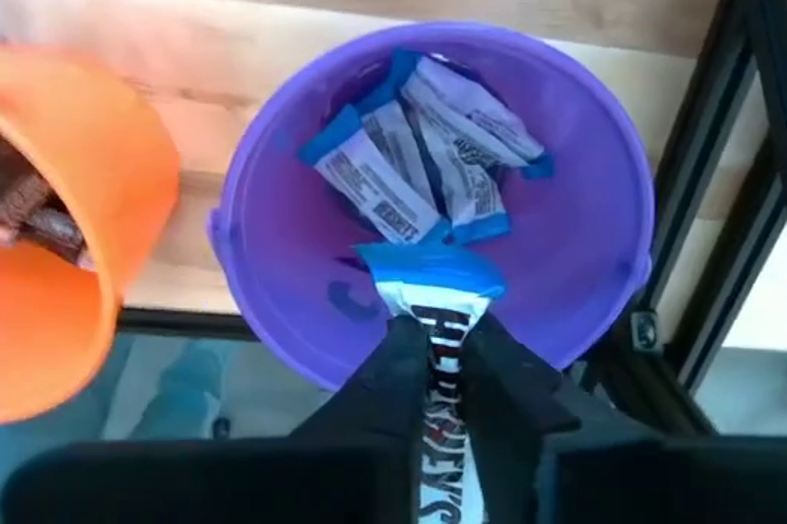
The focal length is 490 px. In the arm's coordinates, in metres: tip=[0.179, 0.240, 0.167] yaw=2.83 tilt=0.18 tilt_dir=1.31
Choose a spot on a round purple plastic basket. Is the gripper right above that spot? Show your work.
Round purple plastic basket: at (619, 209)
Where the gripper would land: (424, 138)
Gap right in the image ≈ 0.069 m
Gap up in the image ≈ -0.006 m
Image right, in the arm's axes = (cos(yaw), sin(yaw)) = (cos(2.83), sin(2.83)) = (-0.952, 0.307)
Image up, in the arm's axes = (-sin(yaw), cos(yaw)) = (-0.307, -0.952)
Move = gap right · image right + gap up · image up = 0.069 · (-0.952, 0.307) + (-0.006) · (-0.307, -0.952) = (-0.064, 0.027) m
New position = tip + move = (0.179, 0.240) + (-0.064, 0.027) = (0.115, 0.267) m
Distance to move = √((-0.064)² + 0.027²) = 0.069 m
Lined up (within 0.02 m)? 0.069 ≥ 0.02, so no
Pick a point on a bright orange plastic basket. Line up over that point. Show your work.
Bright orange plastic basket: at (17, 284)
Where the gripper would land: (424, 138)
Gap right in the image ≈ -0.208 m
Gap up in the image ≈ -0.068 m
Image right, in the arm's axes = (cos(yaw), sin(yaw)) = (cos(2.83), sin(2.83)) = (-0.952, 0.307)
Image up, in the arm's axes = (-sin(yaw), cos(yaw)) = (-0.307, -0.952)
Move = gap right · image right + gap up · image up = -0.208 · (-0.952, 0.307) + (-0.068) · (-0.307, -0.952) = (0.219, 0.001) m
New position = tip + move = (0.179, 0.240) + (0.219, 0.001) = (0.398, 0.241) m
Distance to move = √(0.219² + 0.001²) = 0.219 m
Lined up already (within 0.02 m)? 0.219 ≥ 0.02, so no
